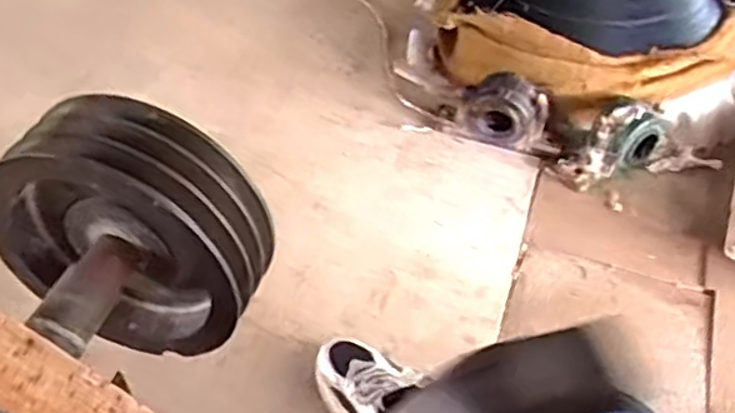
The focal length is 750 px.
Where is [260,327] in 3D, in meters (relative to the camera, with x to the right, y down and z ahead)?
(-0.157, 0.177, 1.096)

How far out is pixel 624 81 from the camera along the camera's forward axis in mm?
1345

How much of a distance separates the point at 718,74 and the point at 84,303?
1.227m

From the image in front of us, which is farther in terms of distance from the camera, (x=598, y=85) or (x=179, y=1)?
(x=179, y=1)

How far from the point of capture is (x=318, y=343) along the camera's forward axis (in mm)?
1089

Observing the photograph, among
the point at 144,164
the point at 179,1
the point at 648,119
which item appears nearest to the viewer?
the point at 144,164

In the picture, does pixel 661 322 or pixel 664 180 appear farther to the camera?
pixel 664 180

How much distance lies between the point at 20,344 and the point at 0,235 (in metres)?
0.437

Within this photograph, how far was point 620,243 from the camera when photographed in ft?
4.065

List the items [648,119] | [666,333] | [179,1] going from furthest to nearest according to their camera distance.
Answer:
[179,1], [648,119], [666,333]

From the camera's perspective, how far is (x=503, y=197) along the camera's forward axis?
51.94 inches

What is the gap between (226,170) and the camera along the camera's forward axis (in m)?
0.629

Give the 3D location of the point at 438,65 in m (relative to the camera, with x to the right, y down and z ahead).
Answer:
(0.147, -0.292, 1.552)

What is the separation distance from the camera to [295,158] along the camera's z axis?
1.338 meters

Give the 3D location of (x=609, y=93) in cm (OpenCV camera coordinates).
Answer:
(43.8, -20.5, 135.4)

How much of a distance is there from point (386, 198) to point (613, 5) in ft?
1.798

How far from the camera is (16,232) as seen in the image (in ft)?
2.223

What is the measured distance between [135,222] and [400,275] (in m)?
0.607

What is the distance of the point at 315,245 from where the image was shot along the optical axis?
121.3 cm

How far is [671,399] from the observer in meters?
1.050

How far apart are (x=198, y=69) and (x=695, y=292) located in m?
1.007

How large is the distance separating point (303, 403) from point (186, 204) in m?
0.504

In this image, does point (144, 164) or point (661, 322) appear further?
point (661, 322)
